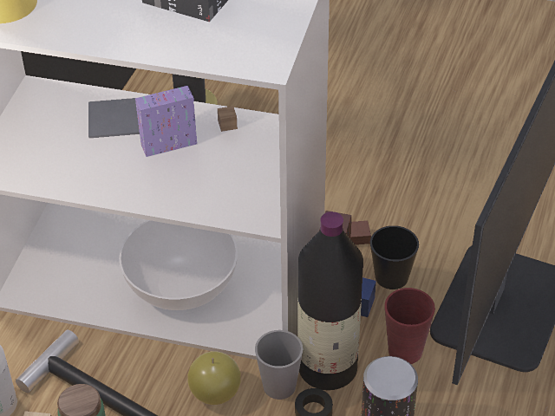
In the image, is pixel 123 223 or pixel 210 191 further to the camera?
pixel 123 223

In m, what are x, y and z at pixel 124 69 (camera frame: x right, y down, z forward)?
(-0.329, -0.297, 2.634)

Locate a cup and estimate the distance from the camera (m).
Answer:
[411,314], 1.812 m

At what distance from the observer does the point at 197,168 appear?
1.720 m

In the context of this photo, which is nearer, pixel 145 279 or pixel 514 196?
pixel 514 196

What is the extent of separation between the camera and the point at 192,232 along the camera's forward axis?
6.372ft

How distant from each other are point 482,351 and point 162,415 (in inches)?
18.91

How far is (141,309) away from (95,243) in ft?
0.537

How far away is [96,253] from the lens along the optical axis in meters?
1.968

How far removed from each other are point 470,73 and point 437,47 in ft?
0.316

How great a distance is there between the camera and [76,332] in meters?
1.865

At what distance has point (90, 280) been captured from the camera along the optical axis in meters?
1.927

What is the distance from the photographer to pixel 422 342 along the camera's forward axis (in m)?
1.782

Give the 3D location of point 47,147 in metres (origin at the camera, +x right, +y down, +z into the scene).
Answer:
(-0.330, -0.086, 1.754)

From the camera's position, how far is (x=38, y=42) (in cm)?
149.6

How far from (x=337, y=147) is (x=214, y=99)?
0.786 ft

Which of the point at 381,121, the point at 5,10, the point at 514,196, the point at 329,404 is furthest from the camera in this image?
the point at 381,121

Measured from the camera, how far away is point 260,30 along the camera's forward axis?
1508mm
